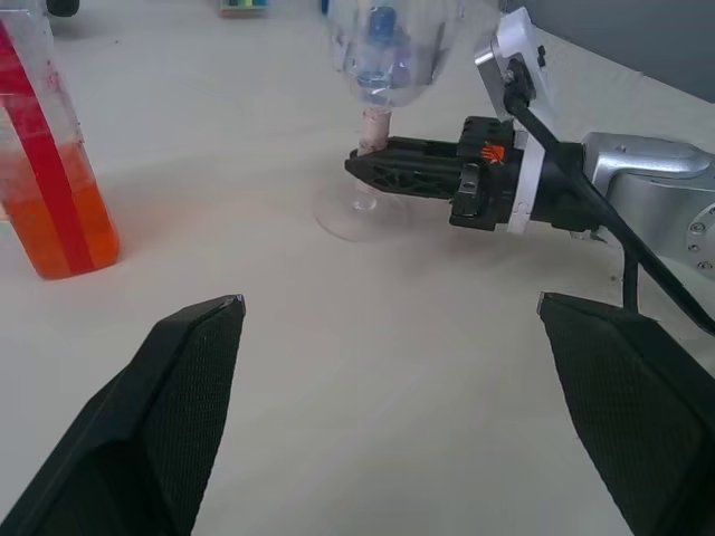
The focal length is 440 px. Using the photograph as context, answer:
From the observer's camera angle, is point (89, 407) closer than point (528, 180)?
Yes

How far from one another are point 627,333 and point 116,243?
0.827 feet

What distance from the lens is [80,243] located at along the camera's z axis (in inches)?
9.01

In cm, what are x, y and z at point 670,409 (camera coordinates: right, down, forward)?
(4.4, 2.0, 6.2)

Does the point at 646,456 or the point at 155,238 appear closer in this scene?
the point at 646,456

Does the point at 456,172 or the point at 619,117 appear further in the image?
the point at 619,117

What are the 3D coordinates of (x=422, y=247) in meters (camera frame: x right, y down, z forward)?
(0.041, -0.014, 0.289)

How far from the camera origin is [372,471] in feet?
0.584

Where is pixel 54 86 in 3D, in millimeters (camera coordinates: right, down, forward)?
(-130, -78, 184)

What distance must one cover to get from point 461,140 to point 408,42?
0.196 ft

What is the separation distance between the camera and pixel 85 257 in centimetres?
23.4

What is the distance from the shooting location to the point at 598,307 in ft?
0.281

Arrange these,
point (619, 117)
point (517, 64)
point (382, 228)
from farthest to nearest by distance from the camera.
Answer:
point (619, 117)
point (382, 228)
point (517, 64)

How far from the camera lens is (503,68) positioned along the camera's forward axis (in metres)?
0.210

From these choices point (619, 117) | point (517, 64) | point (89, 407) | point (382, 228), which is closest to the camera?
point (89, 407)

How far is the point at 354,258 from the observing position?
27.3 centimetres

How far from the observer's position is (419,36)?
8.65 inches

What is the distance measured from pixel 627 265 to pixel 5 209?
1.025 ft

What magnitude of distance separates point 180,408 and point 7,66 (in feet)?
0.600

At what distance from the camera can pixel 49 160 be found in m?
0.198

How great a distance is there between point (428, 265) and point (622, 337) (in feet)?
0.673

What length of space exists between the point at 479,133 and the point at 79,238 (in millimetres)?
224

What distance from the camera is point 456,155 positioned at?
0.261 meters
